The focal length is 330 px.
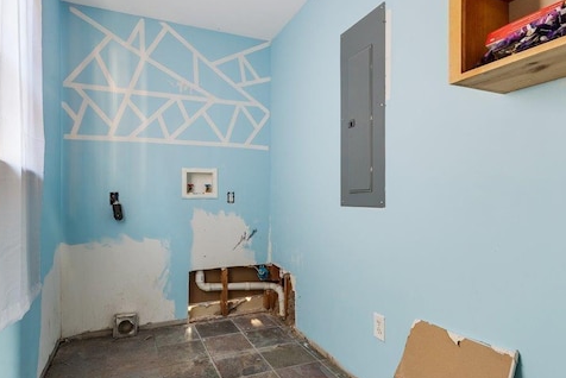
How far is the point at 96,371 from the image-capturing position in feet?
6.26

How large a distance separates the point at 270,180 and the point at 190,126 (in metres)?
0.84

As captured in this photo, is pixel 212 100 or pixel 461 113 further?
pixel 212 100

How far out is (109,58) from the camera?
2.52 meters

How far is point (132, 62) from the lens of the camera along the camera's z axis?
8.50ft

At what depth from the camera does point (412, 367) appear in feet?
4.56

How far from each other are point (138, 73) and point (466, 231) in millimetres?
2514

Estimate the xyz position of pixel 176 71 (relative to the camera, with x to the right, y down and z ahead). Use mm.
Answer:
(-884, -961, 2722)

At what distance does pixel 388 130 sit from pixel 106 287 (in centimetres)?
230

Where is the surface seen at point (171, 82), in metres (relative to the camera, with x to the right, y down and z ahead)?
(-0.92, -0.87, 2.71)

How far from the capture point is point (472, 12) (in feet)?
3.52

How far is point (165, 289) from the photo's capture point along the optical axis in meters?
2.64

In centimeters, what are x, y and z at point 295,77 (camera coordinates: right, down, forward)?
(9, -87, 264)

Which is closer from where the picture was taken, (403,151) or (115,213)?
(403,151)

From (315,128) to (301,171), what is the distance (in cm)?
35

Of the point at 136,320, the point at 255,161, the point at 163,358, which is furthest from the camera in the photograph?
the point at 255,161

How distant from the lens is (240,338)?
239cm

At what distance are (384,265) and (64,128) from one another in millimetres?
2373

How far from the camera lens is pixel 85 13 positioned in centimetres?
247

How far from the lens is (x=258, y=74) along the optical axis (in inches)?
119

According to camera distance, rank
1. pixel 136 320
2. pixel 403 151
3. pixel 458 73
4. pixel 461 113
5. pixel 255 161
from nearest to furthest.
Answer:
pixel 458 73 → pixel 461 113 → pixel 403 151 → pixel 136 320 → pixel 255 161

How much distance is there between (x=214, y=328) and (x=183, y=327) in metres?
0.26

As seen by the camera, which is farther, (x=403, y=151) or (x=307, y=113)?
(x=307, y=113)
